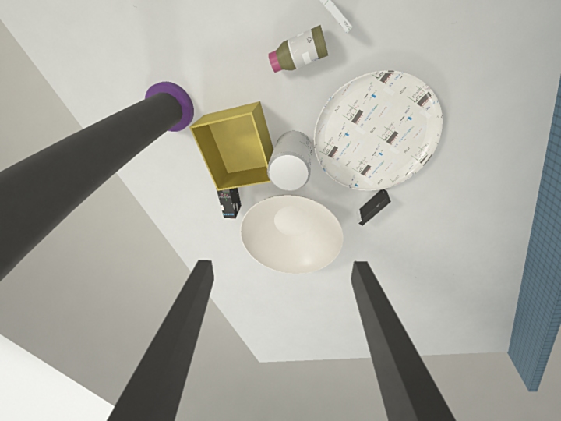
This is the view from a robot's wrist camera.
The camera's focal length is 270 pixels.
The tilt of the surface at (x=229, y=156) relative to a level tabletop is 0 deg.
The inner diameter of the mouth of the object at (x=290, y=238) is 22.7 centimeters.
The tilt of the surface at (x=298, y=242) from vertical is 57 deg.
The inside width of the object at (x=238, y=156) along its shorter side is 11.1 centimeters.
